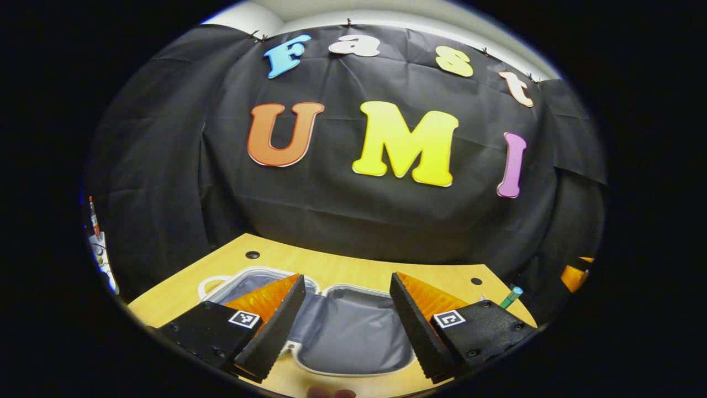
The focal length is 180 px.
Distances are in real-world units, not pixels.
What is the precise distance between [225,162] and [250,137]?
16.0 cm

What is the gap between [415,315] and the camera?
74 mm

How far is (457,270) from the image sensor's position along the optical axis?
1.771 ft

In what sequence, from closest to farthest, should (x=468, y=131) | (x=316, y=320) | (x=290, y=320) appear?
(x=290, y=320)
(x=316, y=320)
(x=468, y=131)

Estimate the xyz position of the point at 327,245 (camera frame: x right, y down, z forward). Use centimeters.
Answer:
(-9.2, 18.1, 60.5)

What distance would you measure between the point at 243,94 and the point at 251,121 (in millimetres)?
182

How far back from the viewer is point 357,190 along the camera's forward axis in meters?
0.556

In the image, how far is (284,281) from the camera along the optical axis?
0.118 metres

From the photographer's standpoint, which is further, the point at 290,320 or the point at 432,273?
the point at 432,273

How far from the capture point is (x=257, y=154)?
1.896 feet

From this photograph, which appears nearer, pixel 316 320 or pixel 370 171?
pixel 316 320

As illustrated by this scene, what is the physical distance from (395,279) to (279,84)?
81.5 centimetres

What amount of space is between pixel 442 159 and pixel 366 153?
0.253 meters

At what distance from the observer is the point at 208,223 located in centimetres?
60.9

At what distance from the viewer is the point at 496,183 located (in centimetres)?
49.2

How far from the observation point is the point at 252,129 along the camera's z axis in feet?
1.854

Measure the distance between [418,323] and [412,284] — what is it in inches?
1.91

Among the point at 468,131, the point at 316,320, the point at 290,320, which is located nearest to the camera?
the point at 290,320

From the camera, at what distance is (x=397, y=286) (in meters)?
0.119

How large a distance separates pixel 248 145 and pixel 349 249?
60.0 cm

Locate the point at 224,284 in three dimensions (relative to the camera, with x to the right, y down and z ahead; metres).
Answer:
(-0.285, 0.210, 0.268)

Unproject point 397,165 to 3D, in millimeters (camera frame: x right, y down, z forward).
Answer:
(140, -128, 531)

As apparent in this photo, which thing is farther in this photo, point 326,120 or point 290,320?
point 326,120
